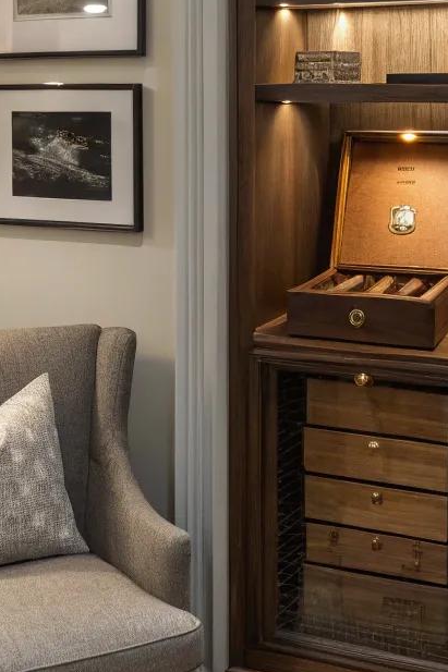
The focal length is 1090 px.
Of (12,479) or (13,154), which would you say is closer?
(12,479)

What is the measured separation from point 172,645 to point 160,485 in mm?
821

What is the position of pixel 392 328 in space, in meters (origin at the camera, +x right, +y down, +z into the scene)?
(0.40, -0.02, 2.58)

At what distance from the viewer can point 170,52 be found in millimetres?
2776

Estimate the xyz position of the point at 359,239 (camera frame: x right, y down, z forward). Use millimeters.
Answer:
(362, -262, 2900)

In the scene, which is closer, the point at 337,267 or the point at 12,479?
the point at 12,479

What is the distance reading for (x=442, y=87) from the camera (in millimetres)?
2434

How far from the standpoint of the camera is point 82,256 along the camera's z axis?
3.02 m

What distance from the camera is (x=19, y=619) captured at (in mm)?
2202

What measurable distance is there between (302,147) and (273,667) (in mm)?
1314

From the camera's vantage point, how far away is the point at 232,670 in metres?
2.83

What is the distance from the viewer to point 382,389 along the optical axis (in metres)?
2.64

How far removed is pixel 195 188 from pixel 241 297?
0.29 meters

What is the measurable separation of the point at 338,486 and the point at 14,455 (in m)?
0.79

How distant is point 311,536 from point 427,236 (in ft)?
2.66

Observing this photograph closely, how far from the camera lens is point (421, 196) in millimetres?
2813

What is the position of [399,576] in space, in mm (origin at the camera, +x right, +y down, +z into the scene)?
(419, 566, 2702)

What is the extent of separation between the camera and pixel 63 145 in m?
2.96

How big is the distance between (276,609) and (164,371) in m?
0.66

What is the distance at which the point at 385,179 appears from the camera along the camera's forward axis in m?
2.87
